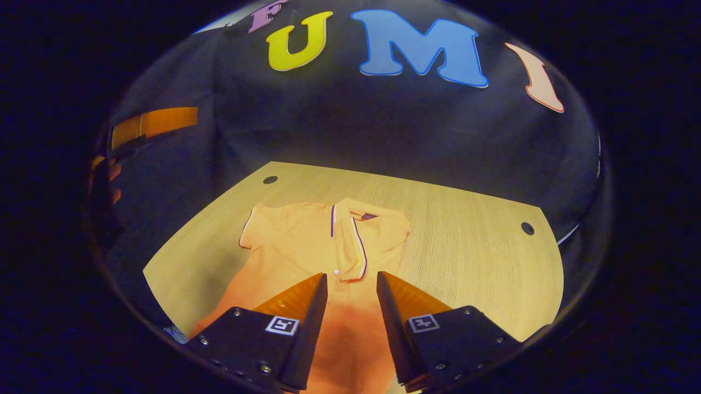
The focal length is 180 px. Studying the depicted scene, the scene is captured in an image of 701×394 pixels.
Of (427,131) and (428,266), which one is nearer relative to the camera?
(428,266)

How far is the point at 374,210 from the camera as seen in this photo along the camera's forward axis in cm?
37.9

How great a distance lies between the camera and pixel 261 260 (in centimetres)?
28.1

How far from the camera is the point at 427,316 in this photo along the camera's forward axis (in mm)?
67

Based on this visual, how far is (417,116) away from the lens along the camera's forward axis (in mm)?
396

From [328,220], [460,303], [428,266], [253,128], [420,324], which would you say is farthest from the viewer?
[253,128]

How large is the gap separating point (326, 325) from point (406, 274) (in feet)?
0.503

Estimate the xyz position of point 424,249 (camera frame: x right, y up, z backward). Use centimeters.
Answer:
(13.5, -10.1, -29.4)

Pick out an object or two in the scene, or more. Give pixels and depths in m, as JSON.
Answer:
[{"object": "orange polo shirt", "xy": [323, 245], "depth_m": 0.312}, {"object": "outspread sleeve", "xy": [257, 226], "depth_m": 0.361}]

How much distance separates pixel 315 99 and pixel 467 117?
1.480 feet

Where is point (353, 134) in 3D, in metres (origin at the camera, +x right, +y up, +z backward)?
(0.006, 0.233, -0.501)

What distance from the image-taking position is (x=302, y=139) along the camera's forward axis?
57.8 centimetres

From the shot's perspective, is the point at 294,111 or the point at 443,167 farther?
the point at 294,111

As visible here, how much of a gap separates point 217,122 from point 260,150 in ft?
1.143

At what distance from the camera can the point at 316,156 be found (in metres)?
0.607

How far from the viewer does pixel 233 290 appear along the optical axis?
0.217 m

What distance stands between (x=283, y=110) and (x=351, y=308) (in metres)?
0.675

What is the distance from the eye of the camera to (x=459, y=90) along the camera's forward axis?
0.968 feet
